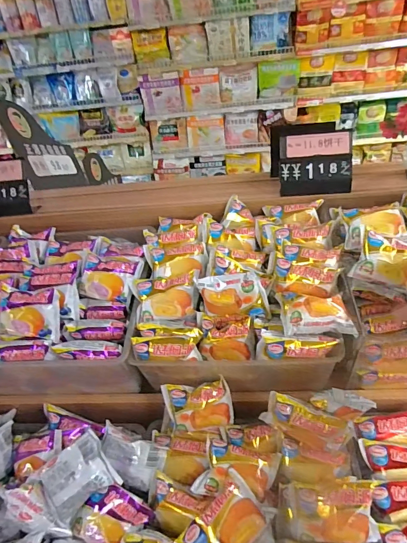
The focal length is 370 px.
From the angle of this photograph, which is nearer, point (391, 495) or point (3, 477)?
point (391, 495)

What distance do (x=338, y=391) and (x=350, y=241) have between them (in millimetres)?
215

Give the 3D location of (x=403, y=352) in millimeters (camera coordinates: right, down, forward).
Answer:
(264, 107, 472)

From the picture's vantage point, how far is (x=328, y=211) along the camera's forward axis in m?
0.634

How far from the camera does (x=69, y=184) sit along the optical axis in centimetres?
104.3

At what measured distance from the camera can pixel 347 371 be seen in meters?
0.516

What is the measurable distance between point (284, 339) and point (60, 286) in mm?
332

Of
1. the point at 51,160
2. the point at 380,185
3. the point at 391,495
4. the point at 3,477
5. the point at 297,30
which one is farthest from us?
the point at 297,30

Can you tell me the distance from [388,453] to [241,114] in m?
2.649

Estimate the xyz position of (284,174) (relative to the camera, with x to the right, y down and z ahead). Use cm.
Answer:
(14.0, -16.6, 63.9)

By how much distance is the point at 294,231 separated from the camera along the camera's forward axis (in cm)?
56.6

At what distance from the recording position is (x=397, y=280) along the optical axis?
498 mm

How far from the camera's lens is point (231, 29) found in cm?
250.0

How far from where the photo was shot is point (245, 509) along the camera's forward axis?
1.366 feet

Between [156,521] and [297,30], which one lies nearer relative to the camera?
[156,521]

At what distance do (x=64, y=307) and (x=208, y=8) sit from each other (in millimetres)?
2592

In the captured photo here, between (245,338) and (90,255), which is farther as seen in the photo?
(90,255)

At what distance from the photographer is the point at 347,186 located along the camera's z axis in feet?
2.059

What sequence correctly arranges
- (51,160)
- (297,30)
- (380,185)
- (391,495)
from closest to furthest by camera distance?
(391,495)
(380,185)
(51,160)
(297,30)

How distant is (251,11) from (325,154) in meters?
2.346

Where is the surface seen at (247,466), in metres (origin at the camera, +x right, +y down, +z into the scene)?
(0.057, 0.253, 0.463)

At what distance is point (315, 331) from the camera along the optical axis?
0.460 meters

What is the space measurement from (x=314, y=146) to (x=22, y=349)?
56.1cm
